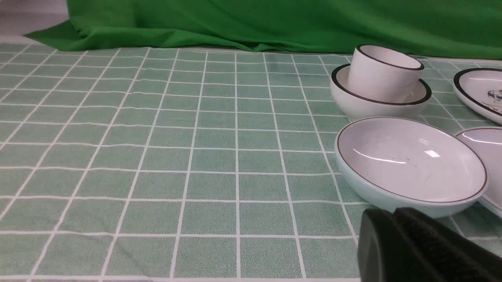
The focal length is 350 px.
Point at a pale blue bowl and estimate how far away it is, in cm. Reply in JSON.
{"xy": [408, 160], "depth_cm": 37.4}
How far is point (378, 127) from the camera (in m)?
0.372
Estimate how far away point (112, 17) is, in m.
0.562
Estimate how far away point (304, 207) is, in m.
0.307
